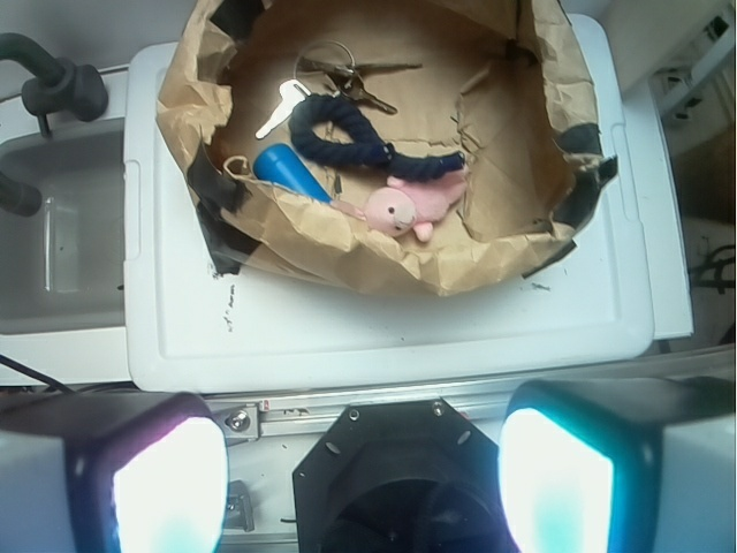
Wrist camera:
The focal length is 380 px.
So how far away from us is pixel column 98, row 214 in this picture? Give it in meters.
Close to 0.31 meters.

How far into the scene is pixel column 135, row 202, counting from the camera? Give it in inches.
12 inches.

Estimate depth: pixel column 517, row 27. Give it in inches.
The camera is 9 inches from pixel column 517, row 27.

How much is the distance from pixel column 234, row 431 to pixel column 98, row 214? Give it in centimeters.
Best guess: 21 centimeters.

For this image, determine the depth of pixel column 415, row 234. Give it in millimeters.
The depth is 281 millimeters.

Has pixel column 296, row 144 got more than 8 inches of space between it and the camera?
yes

